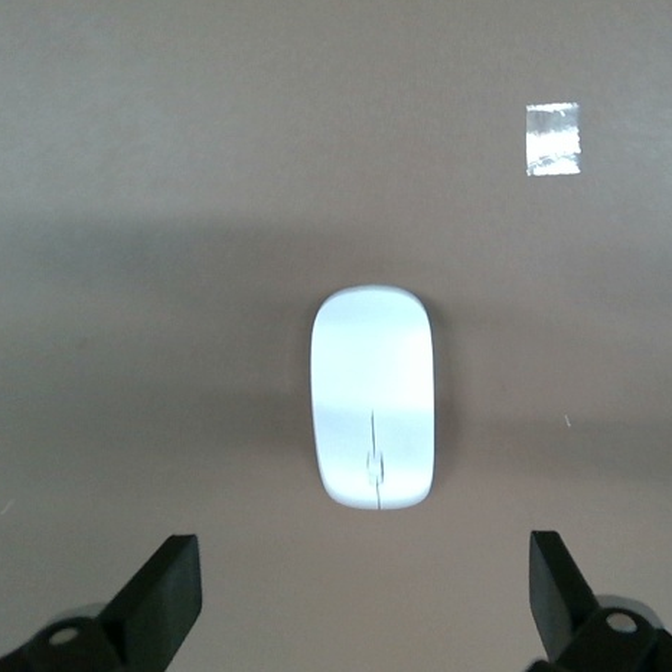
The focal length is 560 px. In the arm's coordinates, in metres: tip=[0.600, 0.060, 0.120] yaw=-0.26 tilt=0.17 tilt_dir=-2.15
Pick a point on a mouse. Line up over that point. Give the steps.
Mouse: pixel (372, 395)
Going straight down, the gripper lands at: (393, 402)
Error right in the picture ~ -0.010 m
Error up in the picture ~ 0.003 m
Picture right, in the arm's axes = (cos(yaw), sin(yaw)) = (cos(-0.26), sin(-0.26)) = (0.966, -0.257)
Picture up, in the arm's axes = (-sin(yaw), cos(yaw)) = (0.257, 0.966)
Move = error right * picture right + error up * picture up = -0.010 * (0.966, -0.257) + 0.003 * (0.257, 0.966) = (-0.009, 0.005) m
New position = tip + move = (0.600, 0.060) + (-0.009, 0.005) = (0.591, 0.065) m
Distance to move = sqrt((-0.009)**2 + 0.005**2) = 0.010 m
Lined up already (within 0.02 m)? 0.010 < 0.02, so yes
